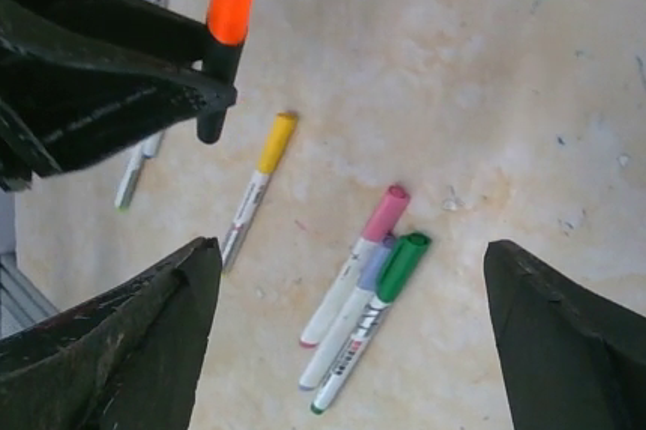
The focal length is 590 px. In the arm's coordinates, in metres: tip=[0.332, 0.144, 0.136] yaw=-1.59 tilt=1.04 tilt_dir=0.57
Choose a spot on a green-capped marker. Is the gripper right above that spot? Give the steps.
Green-capped marker: at (410, 247)
Going straight down, the gripper lands at: (565, 198)
Gap right in the picture ≈ -0.073 m
Gap up in the picture ≈ -0.030 m
Picture right, in the arm's axes = (cos(yaw), sin(yaw)) = (cos(-1.59), sin(-1.59)) = (-0.019, -1.000)
Picture up, in the arm's axes = (-sin(yaw), cos(yaw)) = (1.000, -0.019)
Move = gap right * picture right + gap up * picture up = -0.073 * (-0.019, -1.000) + (-0.030) * (1.000, -0.019) = (-0.029, 0.074) m
Target = tip + move = (0.332, 0.144) + (-0.029, 0.074) = (0.303, 0.218) m
Length of the move = sqrt((-0.029)^2 + 0.074^2) = 0.079 m
Lined up (within 0.02 m)? 0.079 >= 0.02, so no
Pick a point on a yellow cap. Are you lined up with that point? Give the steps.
Yellow cap: at (284, 124)
Going straight down, the gripper lands at: (565, 198)
Gap right in the picture ≈ -0.170 m
Gap up in the picture ≈ 0.028 m
Picture right, in the arm's axes = (cos(yaw), sin(yaw)) = (cos(-1.59), sin(-1.59)) = (-0.019, -1.000)
Picture up, in the arm's axes = (-sin(yaw), cos(yaw)) = (1.000, -0.019)
Move = gap right * picture right + gap up * picture up = -0.170 * (-0.019, -1.000) + 0.028 * (1.000, -0.019) = (0.031, 0.169) m
Target = tip + move = (0.332, 0.144) + (0.031, 0.169) = (0.363, 0.313) m
Length of the move = sqrt(0.031^2 + 0.169^2) = 0.172 m
Lined up (within 0.02 m)? 0.172 >= 0.02, so no
